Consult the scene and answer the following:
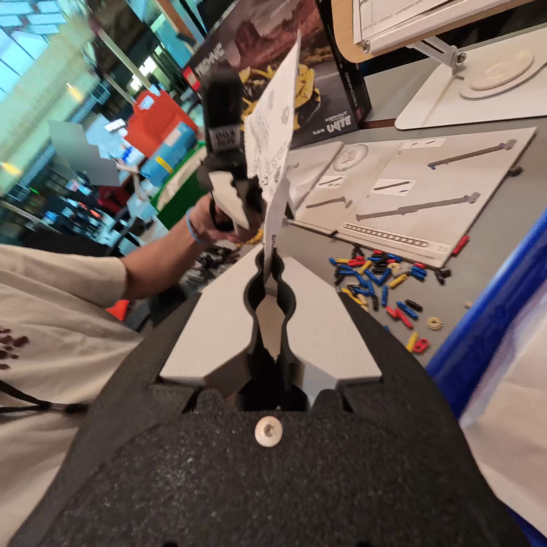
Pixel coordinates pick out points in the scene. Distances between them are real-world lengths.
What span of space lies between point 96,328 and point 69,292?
0.081 meters

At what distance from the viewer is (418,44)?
313 millimetres

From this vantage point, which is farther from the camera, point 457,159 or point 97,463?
point 457,159

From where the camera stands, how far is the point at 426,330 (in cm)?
22.3

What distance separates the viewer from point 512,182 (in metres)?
0.243

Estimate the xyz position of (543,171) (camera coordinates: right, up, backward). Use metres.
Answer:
(0.273, 0.103, -0.232)

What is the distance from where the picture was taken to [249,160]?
14.3 cm

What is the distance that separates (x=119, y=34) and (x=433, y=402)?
782.2cm

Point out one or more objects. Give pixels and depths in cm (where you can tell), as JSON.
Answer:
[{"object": "open instruction booklet", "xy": [420, 189], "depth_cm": 30.1}, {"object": "grey table", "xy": [485, 284]}]

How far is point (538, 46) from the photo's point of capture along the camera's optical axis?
30.1 cm

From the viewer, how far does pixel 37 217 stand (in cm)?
456.0

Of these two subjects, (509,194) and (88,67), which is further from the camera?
(88,67)

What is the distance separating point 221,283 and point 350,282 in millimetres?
234

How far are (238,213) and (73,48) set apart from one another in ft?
23.478

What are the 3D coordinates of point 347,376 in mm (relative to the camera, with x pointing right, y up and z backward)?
(21, -29, -64)

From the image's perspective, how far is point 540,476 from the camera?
112mm

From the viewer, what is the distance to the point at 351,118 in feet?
1.454

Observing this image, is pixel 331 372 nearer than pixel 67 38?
Yes
